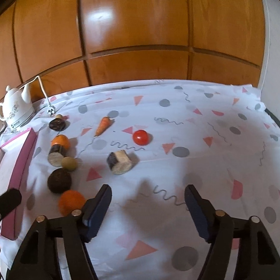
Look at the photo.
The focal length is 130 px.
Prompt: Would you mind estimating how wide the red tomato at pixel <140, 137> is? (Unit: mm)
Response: 29 millimetres.

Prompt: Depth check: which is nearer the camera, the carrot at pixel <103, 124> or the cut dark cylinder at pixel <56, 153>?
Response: The cut dark cylinder.

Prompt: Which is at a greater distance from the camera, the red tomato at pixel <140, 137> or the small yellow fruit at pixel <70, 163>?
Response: The red tomato.

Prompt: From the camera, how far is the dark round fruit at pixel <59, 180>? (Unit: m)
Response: 0.165 metres.

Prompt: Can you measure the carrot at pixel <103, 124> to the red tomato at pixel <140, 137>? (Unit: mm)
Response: 103 millimetres.

